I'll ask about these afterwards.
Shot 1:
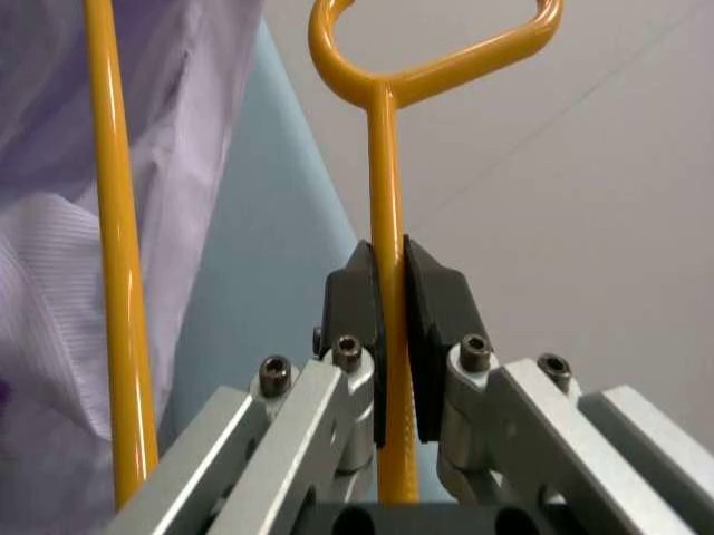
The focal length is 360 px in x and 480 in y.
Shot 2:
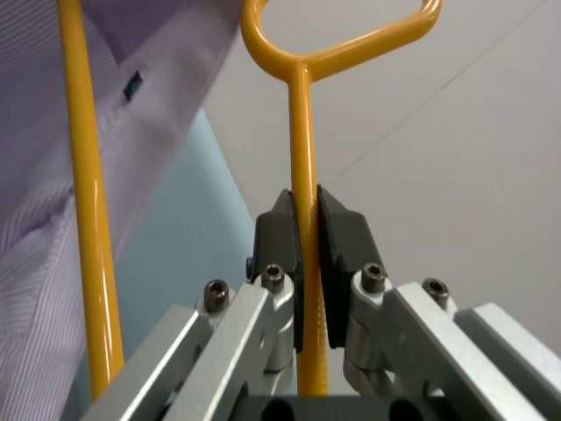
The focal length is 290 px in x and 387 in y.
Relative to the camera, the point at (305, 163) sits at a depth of 0.129 m.
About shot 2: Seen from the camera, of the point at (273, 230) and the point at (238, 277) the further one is the point at (238, 277).
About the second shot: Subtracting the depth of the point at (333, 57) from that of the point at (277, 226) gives -0.033 m.
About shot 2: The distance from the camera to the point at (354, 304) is 0.087 m.
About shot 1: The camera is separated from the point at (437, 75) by 0.150 m.
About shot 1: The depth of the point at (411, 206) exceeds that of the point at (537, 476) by 0.662 m.
